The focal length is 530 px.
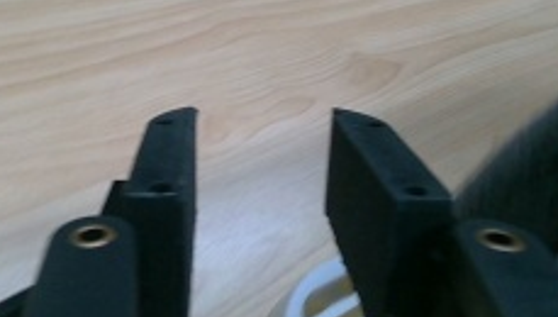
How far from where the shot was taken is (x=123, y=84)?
0.237m

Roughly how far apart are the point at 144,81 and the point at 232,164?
0.193 ft

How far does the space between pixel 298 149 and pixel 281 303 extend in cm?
8.6

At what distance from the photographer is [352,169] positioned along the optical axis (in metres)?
0.094

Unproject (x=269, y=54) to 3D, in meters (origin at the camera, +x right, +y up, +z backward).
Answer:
(-0.006, 0.055, -0.280)

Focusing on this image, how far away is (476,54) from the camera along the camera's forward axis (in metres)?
0.337

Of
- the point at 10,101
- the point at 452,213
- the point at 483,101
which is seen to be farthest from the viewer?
the point at 483,101

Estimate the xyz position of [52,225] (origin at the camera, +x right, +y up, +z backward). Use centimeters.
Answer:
(-8.4, -2.5, -18.9)

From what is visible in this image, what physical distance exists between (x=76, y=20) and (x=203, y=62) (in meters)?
0.067

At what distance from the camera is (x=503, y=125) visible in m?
0.305

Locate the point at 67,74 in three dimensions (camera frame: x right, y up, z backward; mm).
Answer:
(-97, 38, -231)

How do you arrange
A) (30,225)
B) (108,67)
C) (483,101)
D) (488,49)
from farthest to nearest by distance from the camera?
(488,49)
(483,101)
(108,67)
(30,225)

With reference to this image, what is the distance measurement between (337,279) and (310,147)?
7.9 centimetres

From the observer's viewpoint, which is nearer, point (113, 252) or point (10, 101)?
point (113, 252)

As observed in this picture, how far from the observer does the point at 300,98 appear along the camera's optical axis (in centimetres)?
26.9

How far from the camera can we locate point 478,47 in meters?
0.343

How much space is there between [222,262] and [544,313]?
6.09 inches

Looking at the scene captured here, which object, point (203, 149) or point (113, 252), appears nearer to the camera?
point (113, 252)

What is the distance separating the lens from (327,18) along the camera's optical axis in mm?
315

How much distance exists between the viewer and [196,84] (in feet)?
0.827

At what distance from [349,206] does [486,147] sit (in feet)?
0.712

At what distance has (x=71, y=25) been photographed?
9.78 inches
